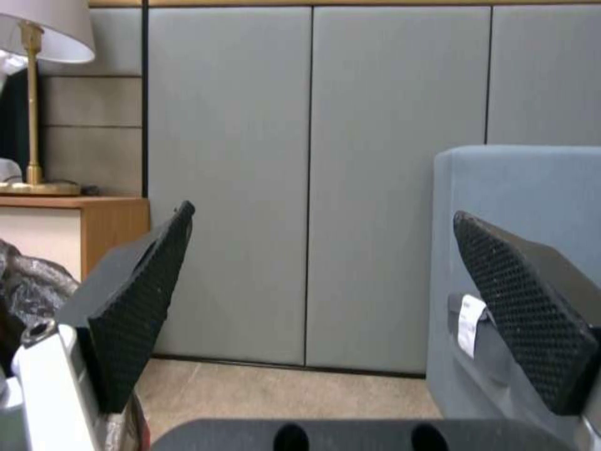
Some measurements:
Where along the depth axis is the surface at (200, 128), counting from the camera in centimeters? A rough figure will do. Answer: 100
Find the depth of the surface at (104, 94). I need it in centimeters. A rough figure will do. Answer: 101
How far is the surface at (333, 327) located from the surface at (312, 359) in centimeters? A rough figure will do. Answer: 11
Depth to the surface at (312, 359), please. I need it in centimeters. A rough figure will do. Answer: 102
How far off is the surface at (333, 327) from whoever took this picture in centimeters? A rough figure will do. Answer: 101
